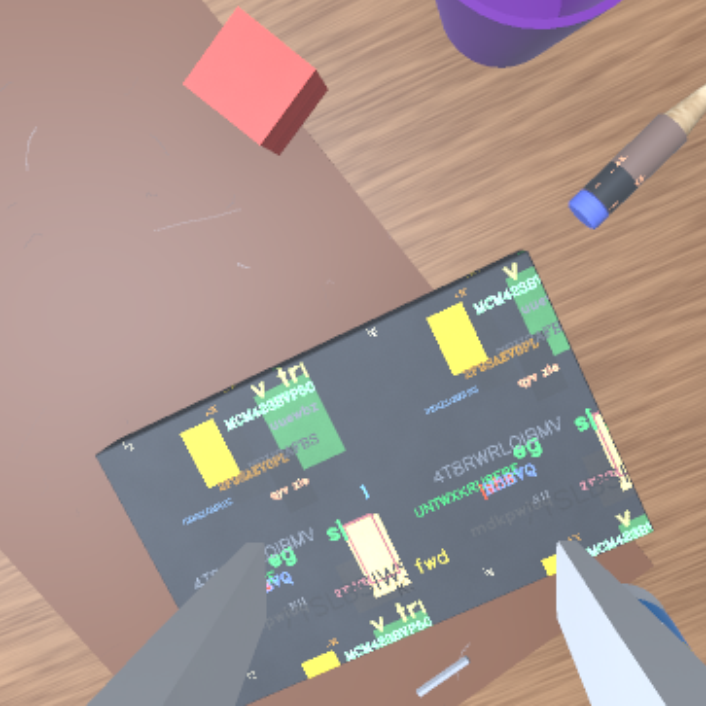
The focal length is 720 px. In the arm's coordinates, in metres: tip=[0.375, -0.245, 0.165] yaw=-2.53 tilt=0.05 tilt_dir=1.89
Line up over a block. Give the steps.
Block: at (257, 82)
Going straight down, the gripper lands at: (414, 395)
Gap right in the image: about -0.064 m
Gap up in the image: about 0.135 m
Image right, in the arm's axes = (cos(yaw), sin(yaw)) = (cos(-2.53), sin(-2.53)) = (-0.819, -0.574)
Image up, in the arm's axes = (-sin(yaw), cos(yaw)) = (0.574, -0.819)
Move = gap right * image right + gap up * image up = -0.064 * (-0.819, -0.574) + 0.135 * (0.574, -0.819) = (0.130, -0.074) m
Target = tip + move = (0.375, -0.245) + (0.130, -0.074) = (0.505, -0.319) m
Length of the move = sqrt(0.130^2 + (-0.074)^2) = 0.150 m
Lined up before moving (within 0.02 m)? 0.150 >= 0.02, so no
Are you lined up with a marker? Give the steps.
Marker: at (646, 154)
Going straight down, the gripper lands at: (414, 395)
Gap right in the image: about 0.104 m
Gap up in the image: about 0.107 m
Image right, in the arm's axes = (cos(yaw), sin(yaw)) = (cos(-2.53), sin(-2.53)) = (-0.819, -0.574)
Image up, in the arm's axes = (-sin(yaw), cos(yaw)) = (0.574, -0.819)
Move = gap right * image right + gap up * image up = 0.104 * (-0.819, -0.574) + 0.107 * (0.574, -0.819) = (-0.024, -0.147) m
Target = tip + move = (0.375, -0.245) + (-0.024, -0.147) = (0.351, -0.392) m
Length of the move = sqrt((-0.024)^2 + (-0.147)^2) = 0.149 m
Lined up (within 0.02 m)? 0.149 >= 0.02, so no
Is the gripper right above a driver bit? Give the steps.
Driver bit: at (442, 675)
Going straight down, the gripper lands at: (414, 395)
Gap right in the image: about 0.013 m
Gap up in the image: about -0.154 m
Image right, in the arm's axes = (cos(yaw), sin(yaw)) = (cos(-2.53), sin(-2.53)) = (-0.819, -0.574)
Image up, in the arm's axes = (-sin(yaw), cos(yaw)) = (0.574, -0.819)
Move = gap right * image right + gap up * image up = 0.013 * (-0.819, -0.574) + (-0.154) * (0.574, -0.819) = (-0.099, 0.119) m
Target = tip + move = (0.375, -0.245) + (-0.099, 0.119) = (0.276, -0.126) m
Length of the move = sqrt((-0.099)^2 + 0.119^2) = 0.155 m
Lined up (within 0.02 m)? 0.155 >= 0.02, so no
